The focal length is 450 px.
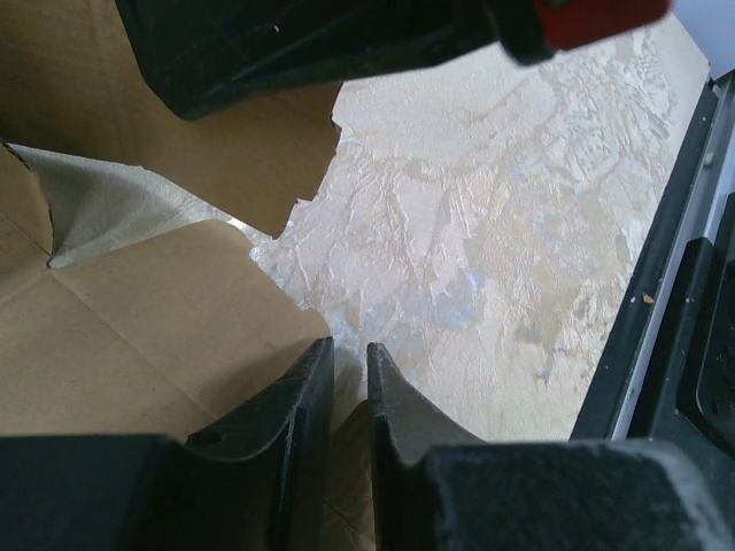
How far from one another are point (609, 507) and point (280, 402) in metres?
0.073

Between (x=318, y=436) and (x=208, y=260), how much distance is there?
0.229 feet

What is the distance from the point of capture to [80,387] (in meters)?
0.117

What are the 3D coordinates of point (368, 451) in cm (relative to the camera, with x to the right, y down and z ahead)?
(-0.2, 5.8, 15.1)

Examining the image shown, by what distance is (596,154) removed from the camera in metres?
0.268

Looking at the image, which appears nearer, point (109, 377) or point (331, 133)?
point (331, 133)

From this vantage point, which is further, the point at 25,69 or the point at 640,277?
the point at 640,277

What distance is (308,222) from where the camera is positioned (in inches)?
6.50

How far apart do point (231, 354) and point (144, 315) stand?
0.028 metres

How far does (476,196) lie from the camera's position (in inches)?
8.24

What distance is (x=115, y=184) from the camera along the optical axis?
13.7 cm

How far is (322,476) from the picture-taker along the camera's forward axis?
0.116m

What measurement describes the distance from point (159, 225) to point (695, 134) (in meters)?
0.398

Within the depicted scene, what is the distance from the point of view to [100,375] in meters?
0.120

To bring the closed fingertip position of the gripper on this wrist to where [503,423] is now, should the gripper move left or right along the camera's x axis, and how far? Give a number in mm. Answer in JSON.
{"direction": "right", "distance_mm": 60}

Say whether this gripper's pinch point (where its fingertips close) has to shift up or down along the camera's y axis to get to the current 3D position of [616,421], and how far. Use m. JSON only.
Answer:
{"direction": "down", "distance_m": 0.045}

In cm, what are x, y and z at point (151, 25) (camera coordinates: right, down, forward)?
(-3.9, -4.4, 7.7)

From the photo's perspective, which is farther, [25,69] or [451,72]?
[451,72]

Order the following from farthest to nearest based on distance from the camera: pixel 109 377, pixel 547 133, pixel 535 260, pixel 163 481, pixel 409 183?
pixel 547 133
pixel 535 260
pixel 409 183
pixel 109 377
pixel 163 481

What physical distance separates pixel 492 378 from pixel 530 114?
15.2 centimetres

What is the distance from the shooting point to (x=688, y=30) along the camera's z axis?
42.0cm

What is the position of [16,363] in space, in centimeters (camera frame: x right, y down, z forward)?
(-9.1, 2.1, 11.3)

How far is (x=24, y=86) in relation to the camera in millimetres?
103

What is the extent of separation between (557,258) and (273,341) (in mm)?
151

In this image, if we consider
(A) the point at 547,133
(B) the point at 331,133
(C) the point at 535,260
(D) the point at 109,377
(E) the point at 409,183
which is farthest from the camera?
(A) the point at 547,133

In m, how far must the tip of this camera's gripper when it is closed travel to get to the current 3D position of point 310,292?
0.026

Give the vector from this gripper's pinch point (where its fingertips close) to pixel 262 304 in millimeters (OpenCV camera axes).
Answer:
(-29, -16, 0)
